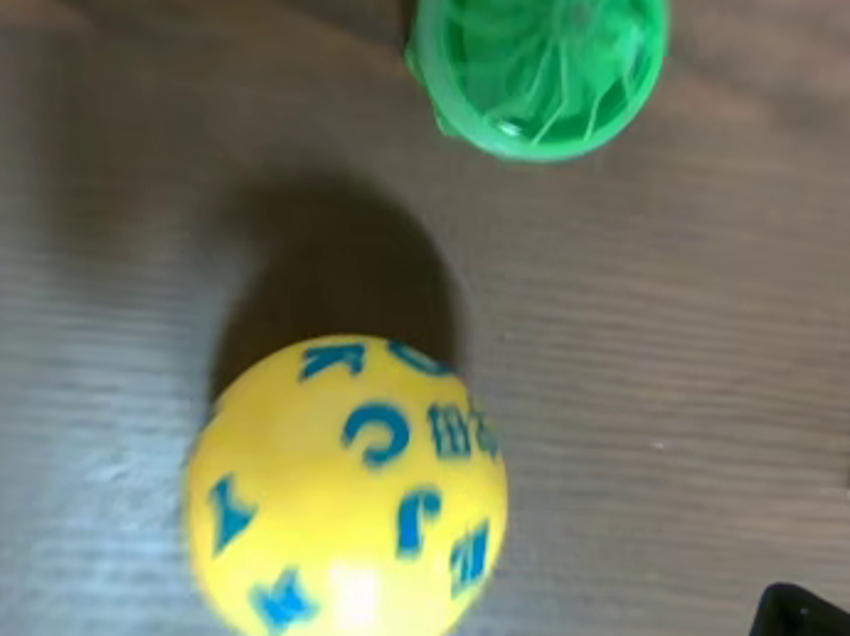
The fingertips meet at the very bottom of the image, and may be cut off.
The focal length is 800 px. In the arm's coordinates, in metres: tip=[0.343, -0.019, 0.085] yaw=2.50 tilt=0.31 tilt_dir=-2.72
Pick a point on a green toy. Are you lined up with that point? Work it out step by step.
Green toy: pixel (538, 23)
Spot straight below the gripper: (311, 502)
Gap right in the picture ≈ 0.047 m
Gap up in the picture ≈ 0.084 m
Picture right, in the arm's axes = (cos(yaw), sin(yaw)) = (cos(2.50), sin(2.50)) = (-0.801, 0.598)
Picture up, in the arm's axes = (-sin(yaw), cos(yaw)) = (-0.598, -0.801)
Move = gap right · picture right + gap up · picture up = 0.047 · (-0.801, 0.598) + 0.084 · (-0.598, -0.801) = (-0.088, -0.039) m
New position = tip + move = (0.343, -0.019) + (-0.088, -0.039) = (0.255, -0.058) m
Distance to move = √((-0.088)² + (-0.039)²) = 0.096 m
Lined up (within 0.02 m)? 0.096 ≥ 0.02, so no
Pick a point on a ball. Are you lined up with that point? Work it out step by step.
Ball: pixel (348, 533)
Spot straight below the gripper: (311, 502)
Gap right in the picture ≈ 0.006 m
Gap up in the picture ≈ -0.005 m
Picture right, in the arm's axes = (cos(yaw), sin(yaw)) = (cos(2.50), sin(2.50)) = (-0.801, 0.598)
Picture up, in the arm's axes = (-sin(yaw), cos(yaw)) = (-0.598, -0.801)
Move = gap right · picture right + gap up · picture up = 0.006 · (-0.801, 0.598) + (-0.005) · (-0.598, -0.801) = (-0.002, 0.008) m
New position = tip + move = (0.343, -0.019) + (-0.002, 0.008) = (0.341, -0.011) m
Distance to move = √((-0.002)² + 0.008²) = 0.008 m
Lined up (within 0.02 m)? 0.008 < 0.02, so yes
